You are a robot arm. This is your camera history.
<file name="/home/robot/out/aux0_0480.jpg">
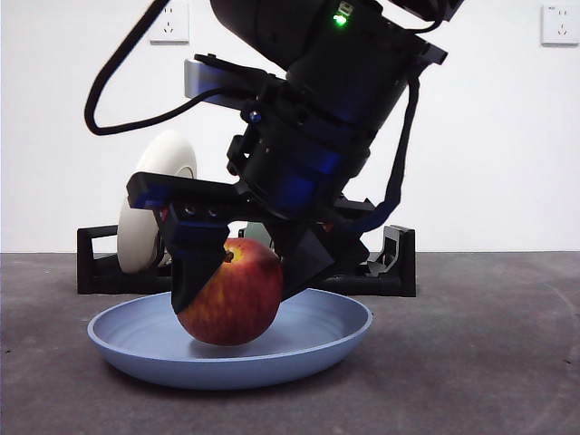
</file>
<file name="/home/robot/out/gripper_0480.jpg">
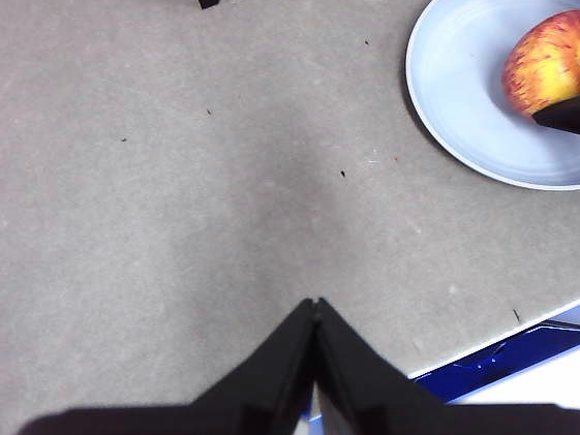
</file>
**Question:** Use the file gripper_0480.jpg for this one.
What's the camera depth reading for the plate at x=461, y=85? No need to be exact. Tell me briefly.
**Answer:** Depth: 36 centimeters.

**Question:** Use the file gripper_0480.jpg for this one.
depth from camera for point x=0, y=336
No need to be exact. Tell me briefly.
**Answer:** I'd say 35 centimeters.

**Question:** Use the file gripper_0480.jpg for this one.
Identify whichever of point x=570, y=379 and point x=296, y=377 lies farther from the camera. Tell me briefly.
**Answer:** Point x=570, y=379 is farther.

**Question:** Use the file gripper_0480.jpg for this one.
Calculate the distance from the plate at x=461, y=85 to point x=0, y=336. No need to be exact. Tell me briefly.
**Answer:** Looks like 39 centimeters.

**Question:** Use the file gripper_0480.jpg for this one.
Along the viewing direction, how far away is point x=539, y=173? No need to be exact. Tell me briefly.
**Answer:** Somewhere near 33 centimeters.

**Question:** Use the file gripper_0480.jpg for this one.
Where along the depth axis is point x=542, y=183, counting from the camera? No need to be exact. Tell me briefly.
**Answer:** I'd estimate 32 centimeters.

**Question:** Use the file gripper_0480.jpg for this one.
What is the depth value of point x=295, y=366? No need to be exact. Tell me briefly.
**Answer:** About 9 centimeters.

